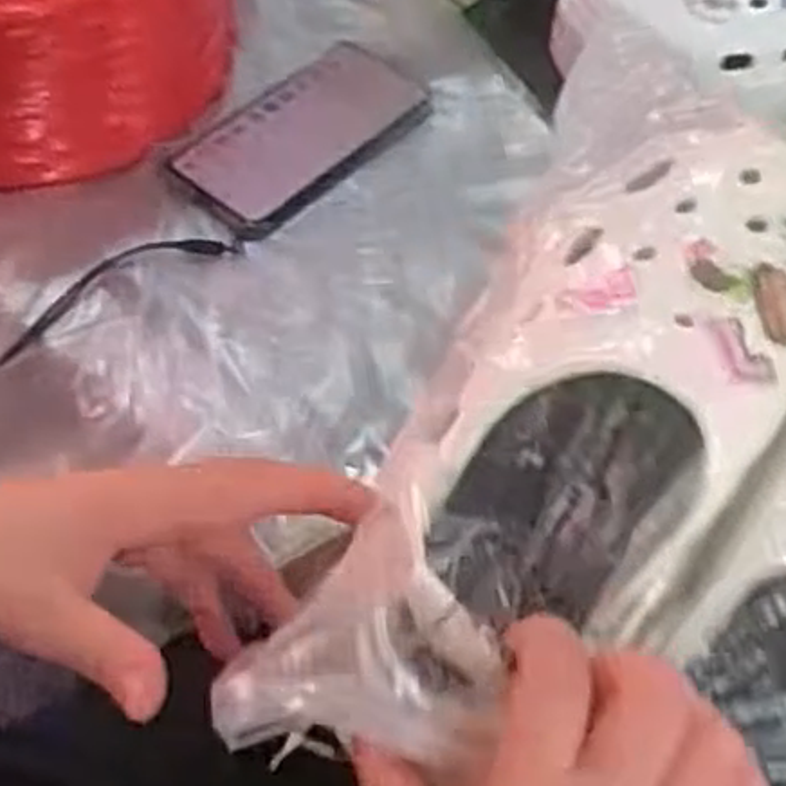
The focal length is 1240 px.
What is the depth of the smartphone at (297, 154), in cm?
72.7
